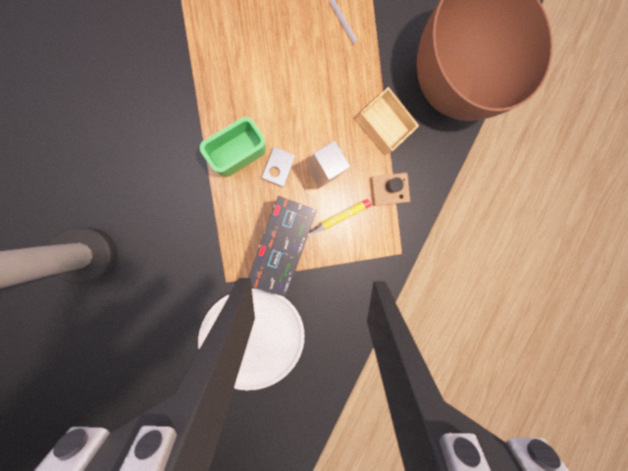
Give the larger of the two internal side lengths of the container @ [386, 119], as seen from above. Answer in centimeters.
8.5 cm.
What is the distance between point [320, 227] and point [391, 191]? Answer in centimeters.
15.1 cm.
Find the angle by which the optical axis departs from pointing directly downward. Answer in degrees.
9 degrees.
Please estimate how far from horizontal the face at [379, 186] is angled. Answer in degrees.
1 degree.
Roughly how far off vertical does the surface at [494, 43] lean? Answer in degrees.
34 degrees.
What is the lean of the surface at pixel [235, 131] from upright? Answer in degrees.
3 degrees.
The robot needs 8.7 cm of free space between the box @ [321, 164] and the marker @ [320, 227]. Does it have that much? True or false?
False.
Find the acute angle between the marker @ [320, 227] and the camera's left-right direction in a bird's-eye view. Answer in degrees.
27 degrees.
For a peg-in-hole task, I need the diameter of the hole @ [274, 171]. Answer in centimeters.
2.0 cm.
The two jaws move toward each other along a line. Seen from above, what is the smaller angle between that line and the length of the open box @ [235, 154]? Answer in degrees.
35 degrees.
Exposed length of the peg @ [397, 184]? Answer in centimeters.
1.9 cm.
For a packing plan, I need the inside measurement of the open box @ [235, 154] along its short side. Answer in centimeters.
4.3 cm.
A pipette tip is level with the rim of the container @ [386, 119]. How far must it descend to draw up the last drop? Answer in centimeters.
2.7 cm.
